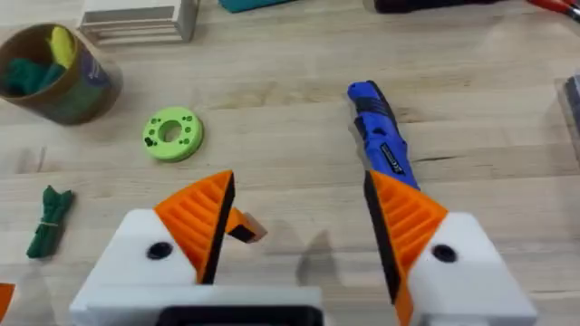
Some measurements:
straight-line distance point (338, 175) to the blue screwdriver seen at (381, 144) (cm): 7.4
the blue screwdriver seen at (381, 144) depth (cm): 43.5
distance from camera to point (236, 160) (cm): 49.6
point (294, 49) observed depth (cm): 55.8
